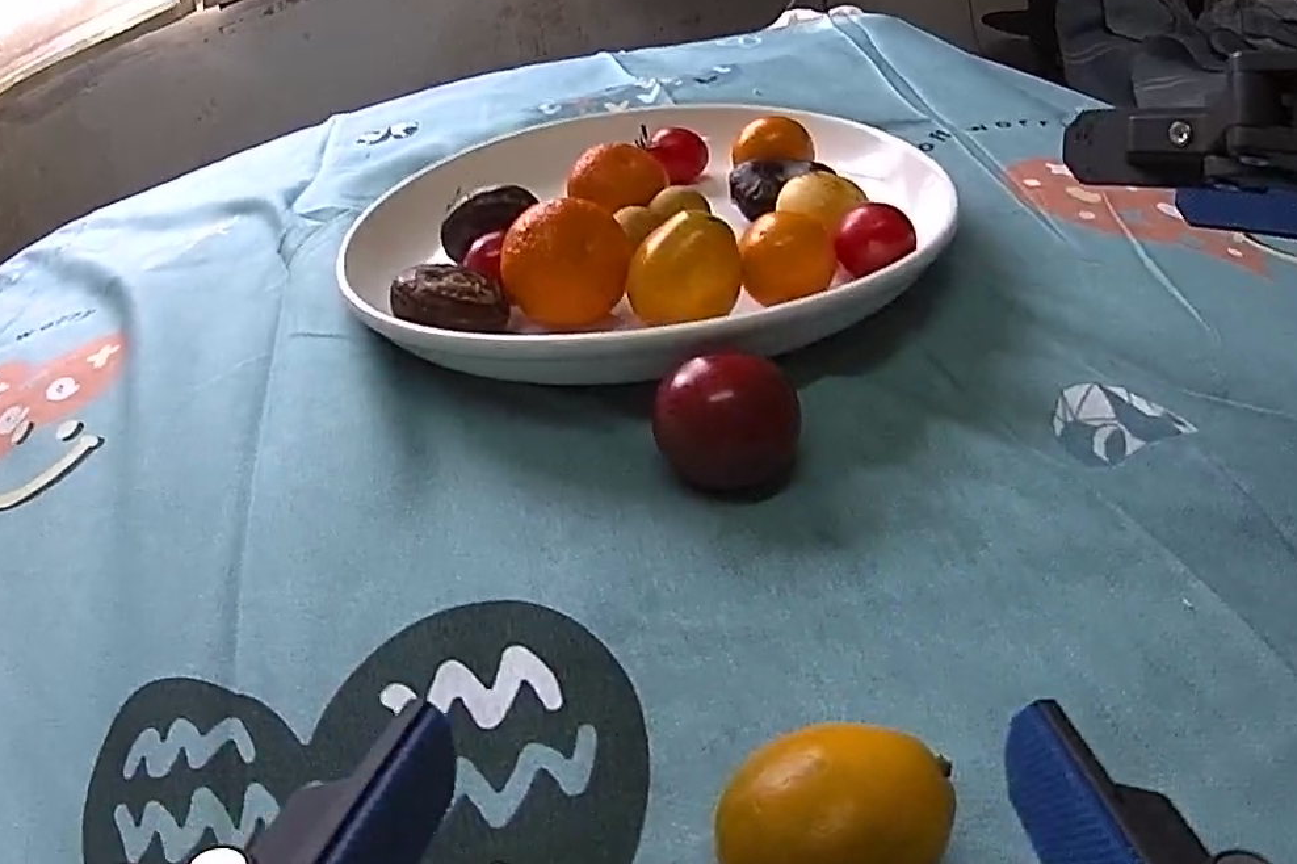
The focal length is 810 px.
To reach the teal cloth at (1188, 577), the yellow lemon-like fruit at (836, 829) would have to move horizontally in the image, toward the right.
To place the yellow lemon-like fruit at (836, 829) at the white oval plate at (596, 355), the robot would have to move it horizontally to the left in the image.
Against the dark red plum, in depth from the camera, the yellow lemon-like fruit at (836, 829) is closer.
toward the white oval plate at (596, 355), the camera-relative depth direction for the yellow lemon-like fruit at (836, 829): farther
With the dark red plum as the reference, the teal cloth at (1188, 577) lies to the right in the picture.
